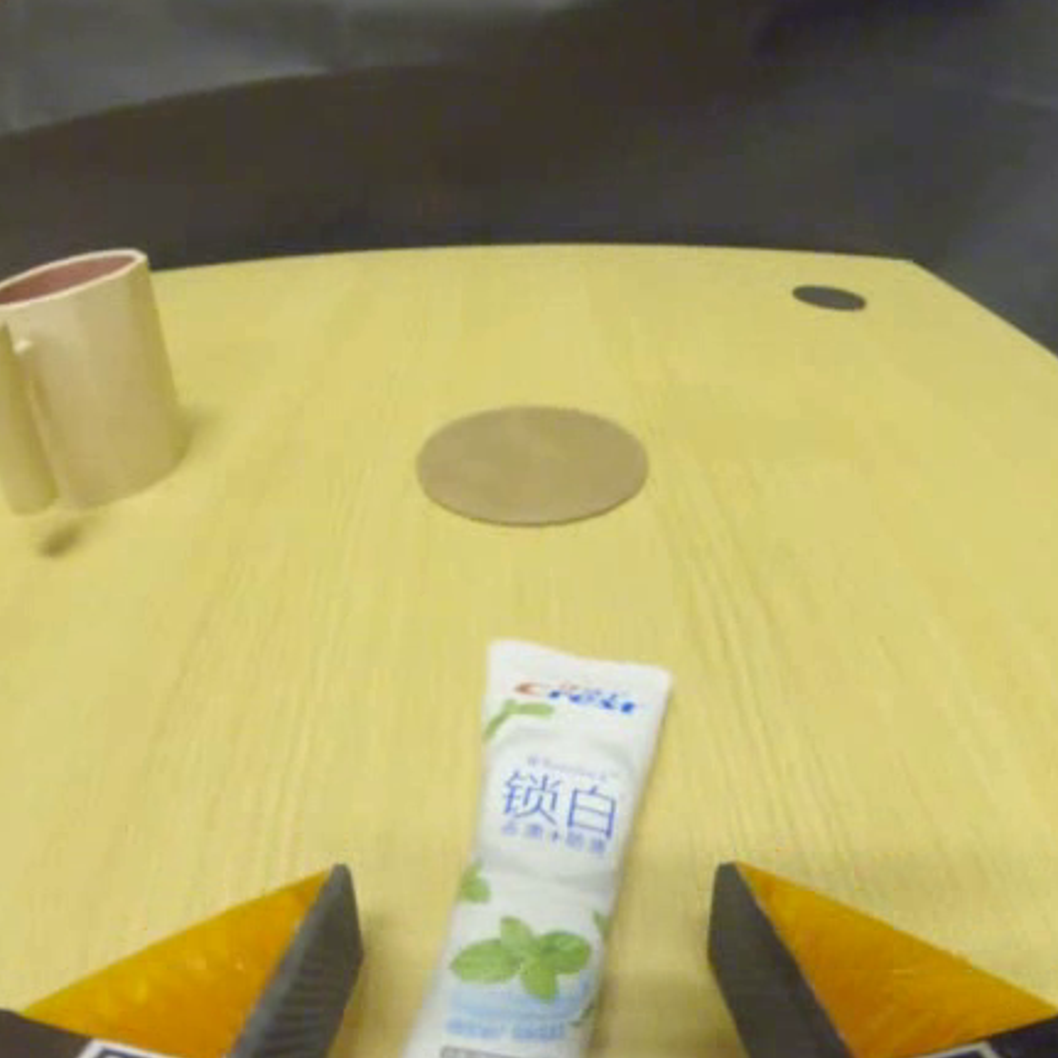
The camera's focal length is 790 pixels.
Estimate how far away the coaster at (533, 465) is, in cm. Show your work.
Physical size ~ 8.7 cm
Edges: (416, 466), (649, 466)
Size in the image = 649 - 416 = 233 px
Depth = focal length * physical size / size in the image = 790 * 8.7 / 233 = 29.5 cm
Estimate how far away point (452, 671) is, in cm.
20.1
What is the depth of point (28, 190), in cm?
59.3
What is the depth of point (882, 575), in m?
0.234
